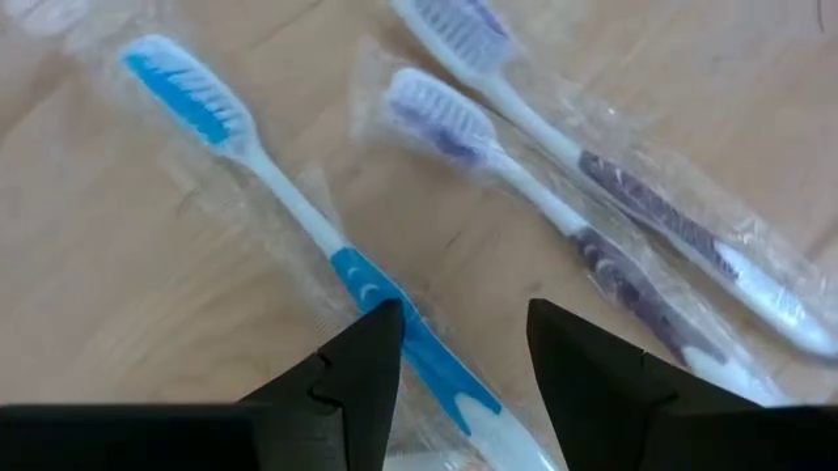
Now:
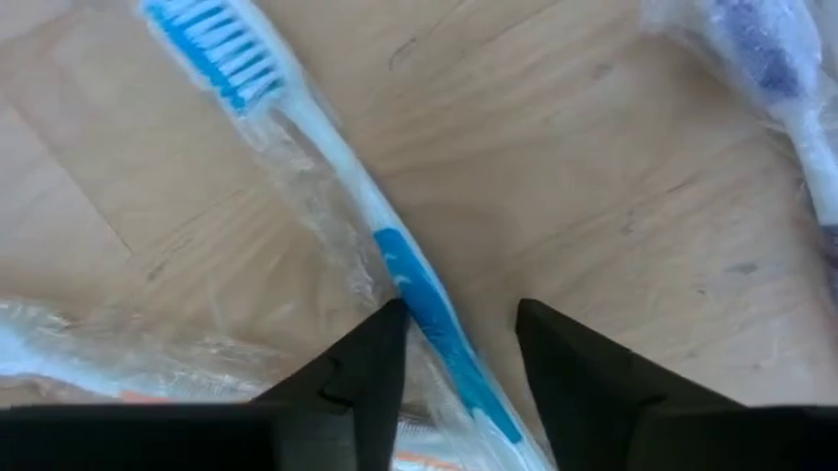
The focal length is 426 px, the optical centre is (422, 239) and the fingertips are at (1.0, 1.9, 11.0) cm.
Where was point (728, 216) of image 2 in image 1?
[502, 250]
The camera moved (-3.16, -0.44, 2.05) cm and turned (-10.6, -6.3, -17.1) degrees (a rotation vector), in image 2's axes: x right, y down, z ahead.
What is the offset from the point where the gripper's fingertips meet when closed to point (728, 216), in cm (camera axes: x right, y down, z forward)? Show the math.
In image 1: (502, 250)
Lens distortion: small
Without the rotation = (502, 250) rotated by (10.6, 6.3, 17.1) degrees = (557, 202)
Disparity in x = 557 − 728 = -171 px
Pixels from centre = 557 − 422 = 135 px
Depth = (focal length × move right − pixels from centre × move ahead) ÷ disparity = (426 × (-3.16) − 135 × 2.05) ÷ (-171) = (-1346.16 − 276.75) ÷ (-171) = -1622.91 ÷ (-171) = 9.5 cm
Right of the camera = (x − centre x) × depth ÷ focal length = (728 − 422) × 9.5 ÷ 426 = 6.8 cm
Down from the camera = (y − centre y) × depth ÷ focal length = (216 − 239) × 9.5 ÷ 426 = -0.5 cm
From the fingertips = (right, down, depth) − fingertips = (6.8, -0.5, 9.5) − (1.0, 1.9, 11.0) = (5.8, -2.4, -1.5) cm
Between the fingers? no
